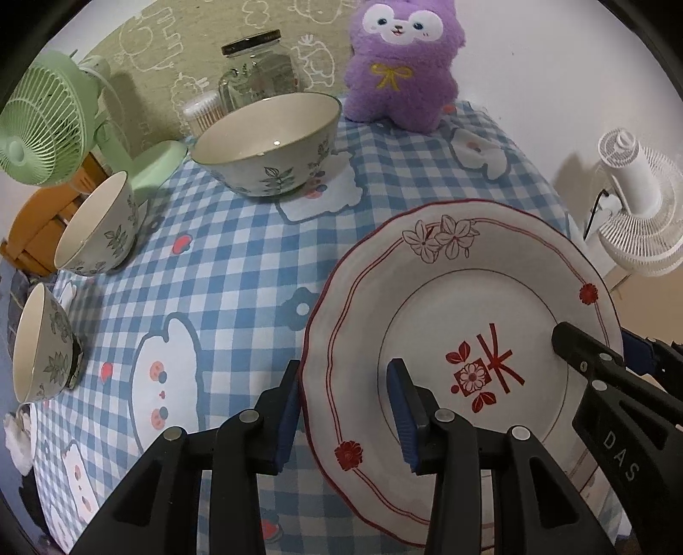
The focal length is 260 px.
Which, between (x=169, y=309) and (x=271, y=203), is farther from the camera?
(x=271, y=203)

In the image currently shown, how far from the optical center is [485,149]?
0.723ft

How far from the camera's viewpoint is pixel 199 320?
17.0cm

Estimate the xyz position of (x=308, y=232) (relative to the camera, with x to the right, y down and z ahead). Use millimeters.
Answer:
(-28, -50, 194)

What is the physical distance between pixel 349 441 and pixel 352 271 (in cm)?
7.7

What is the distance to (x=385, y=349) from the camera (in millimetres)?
130

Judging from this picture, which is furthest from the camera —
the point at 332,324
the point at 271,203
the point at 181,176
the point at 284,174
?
the point at 181,176

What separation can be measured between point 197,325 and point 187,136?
0.38 meters

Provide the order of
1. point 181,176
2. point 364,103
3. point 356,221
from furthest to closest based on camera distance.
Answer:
point 181,176, point 364,103, point 356,221

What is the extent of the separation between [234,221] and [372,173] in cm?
13.0

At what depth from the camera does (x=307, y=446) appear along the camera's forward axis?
0.13m

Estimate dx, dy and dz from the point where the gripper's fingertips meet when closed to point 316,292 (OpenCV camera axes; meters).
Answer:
(-0.018, -0.039, 0.039)

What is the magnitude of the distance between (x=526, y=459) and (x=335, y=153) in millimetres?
278

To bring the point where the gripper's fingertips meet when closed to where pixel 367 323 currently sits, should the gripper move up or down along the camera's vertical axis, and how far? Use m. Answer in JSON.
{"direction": "up", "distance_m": 0.023}

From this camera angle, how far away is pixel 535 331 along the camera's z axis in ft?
0.40

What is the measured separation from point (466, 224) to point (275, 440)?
13.7cm

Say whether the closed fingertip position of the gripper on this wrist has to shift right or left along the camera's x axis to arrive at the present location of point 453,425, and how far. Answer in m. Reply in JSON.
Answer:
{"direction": "right", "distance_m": 0.035}

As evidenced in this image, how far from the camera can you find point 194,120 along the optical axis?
251mm

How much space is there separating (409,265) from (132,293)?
242 mm

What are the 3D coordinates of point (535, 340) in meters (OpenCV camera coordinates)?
(0.110, 0.024, 0.121)

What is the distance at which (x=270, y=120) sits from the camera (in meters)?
0.20

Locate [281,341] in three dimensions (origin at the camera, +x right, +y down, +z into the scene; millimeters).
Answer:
(-39, 27, 157)

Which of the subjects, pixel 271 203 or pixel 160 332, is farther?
pixel 271 203

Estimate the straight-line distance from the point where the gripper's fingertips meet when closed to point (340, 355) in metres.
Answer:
0.02

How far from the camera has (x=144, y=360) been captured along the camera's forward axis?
15.8 cm

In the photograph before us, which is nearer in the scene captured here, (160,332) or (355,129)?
(160,332)

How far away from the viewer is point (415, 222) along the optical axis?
13.1 centimetres
